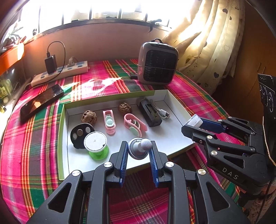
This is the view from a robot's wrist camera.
Input: Is point (x=54, y=79) out past 20 in from the camera?
Output: No.
Input: camera to the white-floored tray @ (x=174, y=138) distance pls
Output: 7.8 in.
Input: If I'm looking through this camera, how far away is point (x=210, y=92)?
Output: 29.8 in.
